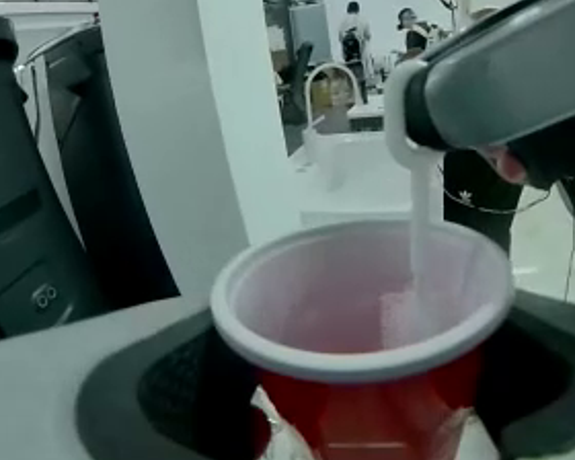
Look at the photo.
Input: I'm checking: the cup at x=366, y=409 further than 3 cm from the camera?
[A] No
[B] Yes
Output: [B]
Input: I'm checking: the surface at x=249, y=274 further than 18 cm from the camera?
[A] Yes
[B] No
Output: [B]
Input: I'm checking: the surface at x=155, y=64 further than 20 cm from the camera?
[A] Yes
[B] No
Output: [A]
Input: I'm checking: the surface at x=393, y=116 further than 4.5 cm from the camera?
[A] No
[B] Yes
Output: [B]
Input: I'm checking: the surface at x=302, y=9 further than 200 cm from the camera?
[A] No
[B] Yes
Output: [B]
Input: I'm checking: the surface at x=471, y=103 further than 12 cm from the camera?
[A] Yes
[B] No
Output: [B]
